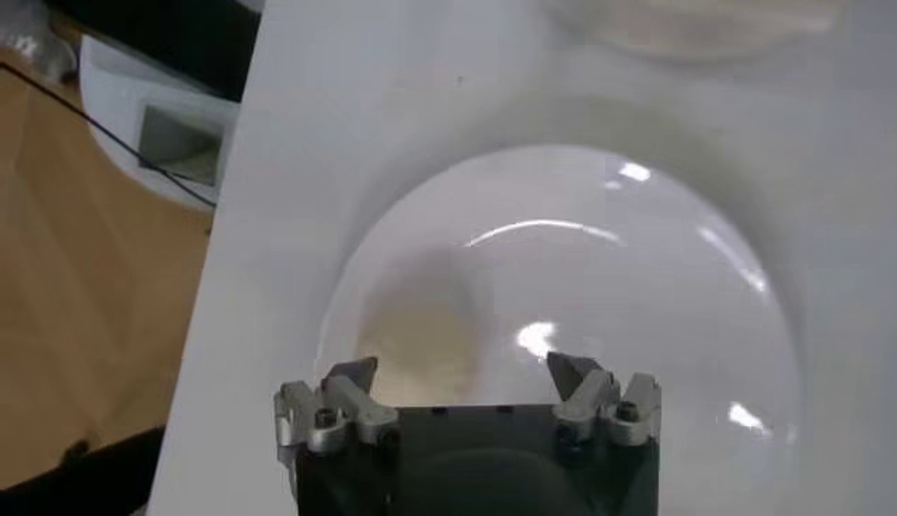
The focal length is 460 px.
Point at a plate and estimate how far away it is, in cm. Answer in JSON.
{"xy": [552, 250], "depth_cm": 32.3}
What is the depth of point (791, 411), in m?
0.300
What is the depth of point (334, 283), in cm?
33.9
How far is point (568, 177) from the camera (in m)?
0.310
